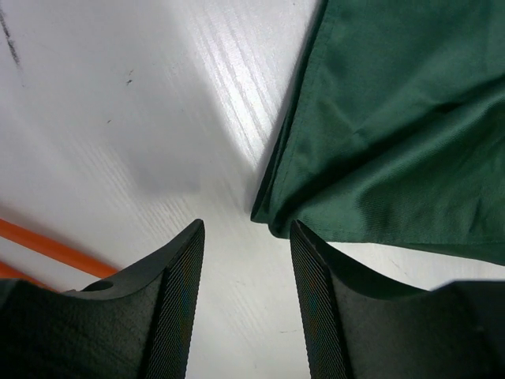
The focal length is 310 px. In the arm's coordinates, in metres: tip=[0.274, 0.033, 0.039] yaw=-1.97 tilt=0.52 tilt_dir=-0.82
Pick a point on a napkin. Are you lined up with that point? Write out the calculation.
Napkin: pixel (394, 118)
Going straight down, the gripper lands at: (234, 202)
Offset right in the image: about 0.094 m
Offset up in the image: about 0.045 m
Image right, in the arm's axes = (cos(yaw), sin(yaw)) = (cos(-1.97), sin(-1.97)) = (-0.389, -0.921)
Image up, in the arm's axes = (-sin(yaw), cos(yaw)) = (0.921, -0.389)
Move = offset right * image right + offset up * image up = 0.094 * (-0.389, -0.921) + 0.045 * (0.921, -0.389) = (0.005, -0.104) m
Target = tip + move = (0.274, 0.033) + (0.005, -0.104) = (0.279, -0.071) m
Distance to move = sqrt(0.005^2 + (-0.104)^2) = 0.104 m
Lined up (within 0.02 m)? 0.104 >= 0.02, so no
